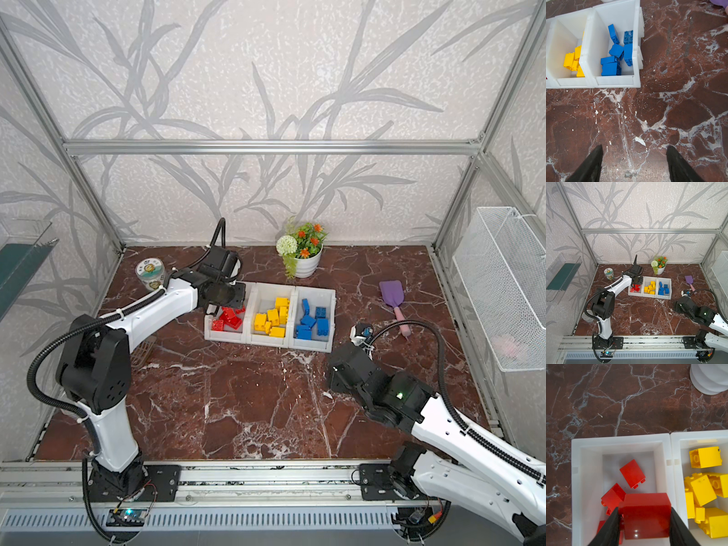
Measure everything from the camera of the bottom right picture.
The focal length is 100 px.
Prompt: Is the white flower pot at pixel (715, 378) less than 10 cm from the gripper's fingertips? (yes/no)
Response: no

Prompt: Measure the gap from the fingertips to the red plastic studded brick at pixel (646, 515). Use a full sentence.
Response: From the fingertips, the distance to the red plastic studded brick at pixel (646, 515) comes to 0.015 m.

